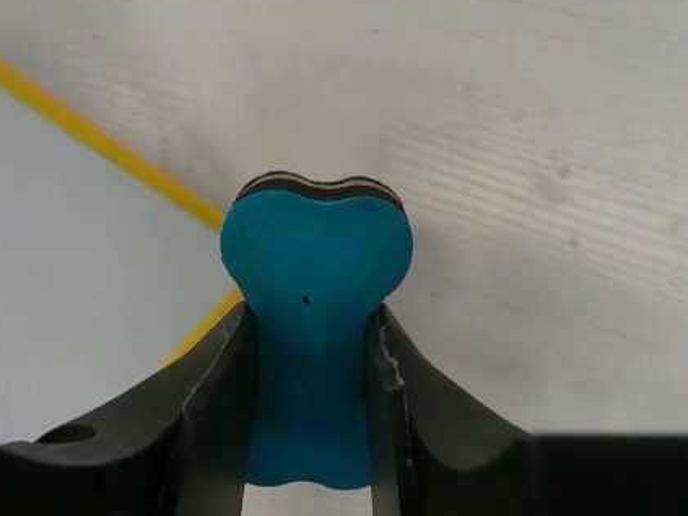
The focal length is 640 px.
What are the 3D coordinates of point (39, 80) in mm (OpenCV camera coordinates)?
(-121, -70, 249)

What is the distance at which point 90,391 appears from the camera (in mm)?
246

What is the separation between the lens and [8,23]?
252mm

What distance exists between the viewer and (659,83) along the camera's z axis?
7.86 inches

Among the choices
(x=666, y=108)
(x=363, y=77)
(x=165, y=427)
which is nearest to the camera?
(x=165, y=427)

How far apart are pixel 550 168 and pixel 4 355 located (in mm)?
221

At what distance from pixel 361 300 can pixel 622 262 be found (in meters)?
0.109

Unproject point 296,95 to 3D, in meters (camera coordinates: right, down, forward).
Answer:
(-0.017, -0.058, 0.226)

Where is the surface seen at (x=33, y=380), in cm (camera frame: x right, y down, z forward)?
(-12.4, 4.8, 25.2)

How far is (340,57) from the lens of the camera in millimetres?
222

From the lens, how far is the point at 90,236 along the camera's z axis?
24.5 cm

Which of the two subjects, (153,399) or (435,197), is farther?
(435,197)

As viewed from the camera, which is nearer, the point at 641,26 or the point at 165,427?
the point at 165,427

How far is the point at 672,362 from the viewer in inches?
7.88

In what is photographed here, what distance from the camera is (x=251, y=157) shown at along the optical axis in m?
0.230

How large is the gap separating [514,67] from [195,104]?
4.50 inches

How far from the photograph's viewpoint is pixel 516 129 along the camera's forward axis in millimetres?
209

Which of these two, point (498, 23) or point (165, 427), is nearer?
point (165, 427)

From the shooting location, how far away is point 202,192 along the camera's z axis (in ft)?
0.769

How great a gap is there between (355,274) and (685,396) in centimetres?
13.1

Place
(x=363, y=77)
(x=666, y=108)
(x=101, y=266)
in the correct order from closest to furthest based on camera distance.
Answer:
(x=666, y=108), (x=363, y=77), (x=101, y=266)

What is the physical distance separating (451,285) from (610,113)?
75 millimetres

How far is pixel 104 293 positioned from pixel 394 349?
165 millimetres
